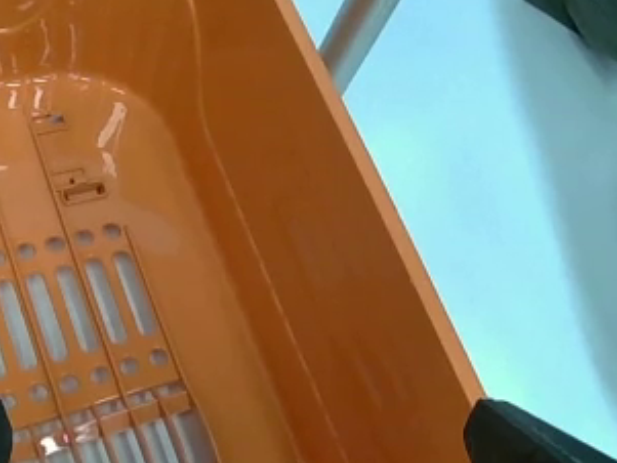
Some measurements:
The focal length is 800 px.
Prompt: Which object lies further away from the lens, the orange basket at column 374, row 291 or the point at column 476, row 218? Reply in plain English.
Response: The point at column 476, row 218.

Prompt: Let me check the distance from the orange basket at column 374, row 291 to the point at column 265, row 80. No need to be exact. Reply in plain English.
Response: Somewhere around 11cm.

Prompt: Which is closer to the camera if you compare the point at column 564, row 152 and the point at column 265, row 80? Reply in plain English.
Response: Closer: the point at column 265, row 80

